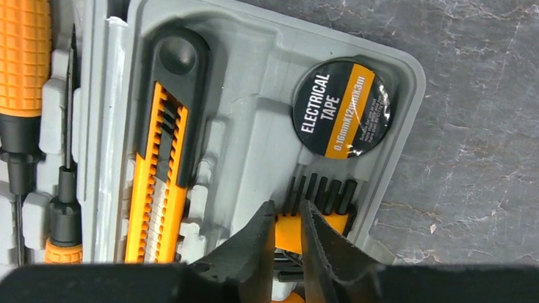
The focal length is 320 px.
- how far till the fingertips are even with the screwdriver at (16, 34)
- Estimated 3.9 centimeters.
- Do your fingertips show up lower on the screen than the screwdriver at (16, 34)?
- Yes.
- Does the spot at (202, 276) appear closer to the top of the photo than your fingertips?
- No.
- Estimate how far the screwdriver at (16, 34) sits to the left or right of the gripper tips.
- 10.7 centimeters left, approximately.
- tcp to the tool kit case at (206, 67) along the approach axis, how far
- 3.5 centimeters from the fingertips.
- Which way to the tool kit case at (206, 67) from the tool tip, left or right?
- Left for the tool kit case at (206, 67).
